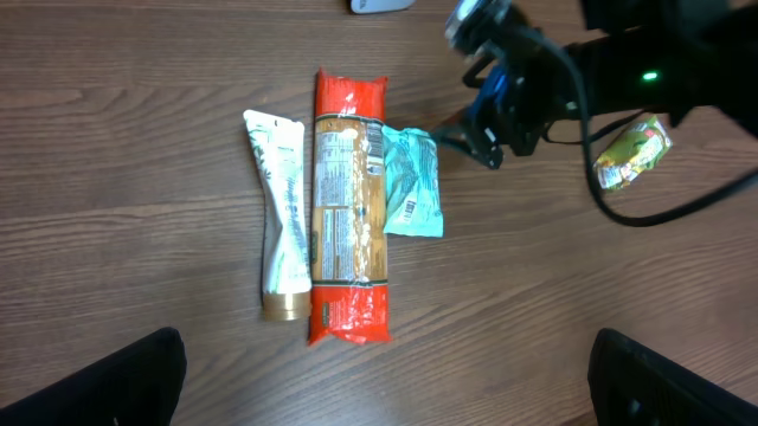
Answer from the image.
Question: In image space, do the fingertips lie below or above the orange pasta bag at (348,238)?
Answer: The fingertips appear below the orange pasta bag at (348,238) in the picture.

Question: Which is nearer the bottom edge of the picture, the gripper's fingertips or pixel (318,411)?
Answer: Pixel (318,411) is closer to the bottom edge than the gripper's fingertips.

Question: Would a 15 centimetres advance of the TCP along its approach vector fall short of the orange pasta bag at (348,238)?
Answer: yep

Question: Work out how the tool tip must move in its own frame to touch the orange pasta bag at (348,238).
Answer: The TCP reaches the orange pasta bag at (348,238) after a tool-frame translation of 1.3 inches left, 5.1 inches down and 11.1 inches forward.

